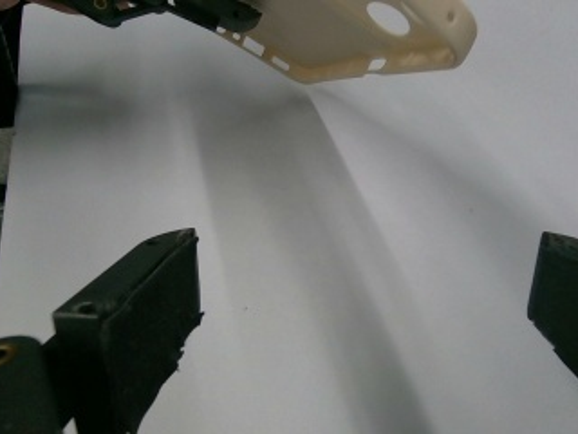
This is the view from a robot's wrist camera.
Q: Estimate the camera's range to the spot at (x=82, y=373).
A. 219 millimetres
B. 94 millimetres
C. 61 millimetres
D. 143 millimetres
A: C.
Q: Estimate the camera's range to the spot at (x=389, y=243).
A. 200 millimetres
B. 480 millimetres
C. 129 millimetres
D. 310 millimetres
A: A.
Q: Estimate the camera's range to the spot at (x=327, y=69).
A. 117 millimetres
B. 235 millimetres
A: B.
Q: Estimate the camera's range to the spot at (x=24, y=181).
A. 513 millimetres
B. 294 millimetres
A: B.
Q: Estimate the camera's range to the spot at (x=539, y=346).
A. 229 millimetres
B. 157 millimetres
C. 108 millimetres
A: B.
